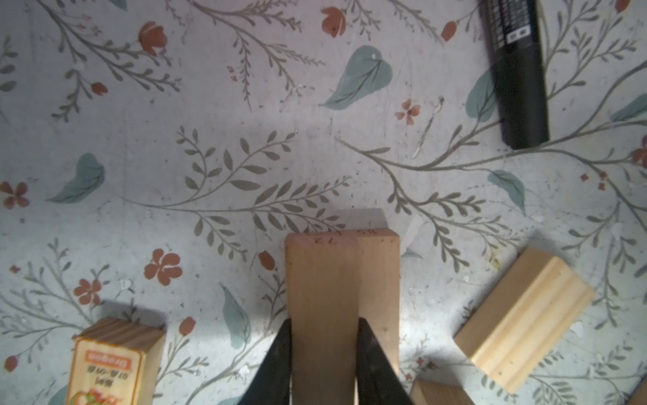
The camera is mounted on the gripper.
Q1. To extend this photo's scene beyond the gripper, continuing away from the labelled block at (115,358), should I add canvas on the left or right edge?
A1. Right

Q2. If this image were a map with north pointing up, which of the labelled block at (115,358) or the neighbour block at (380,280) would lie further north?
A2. The neighbour block

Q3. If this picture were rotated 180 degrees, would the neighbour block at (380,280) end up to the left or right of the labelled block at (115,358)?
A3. Left

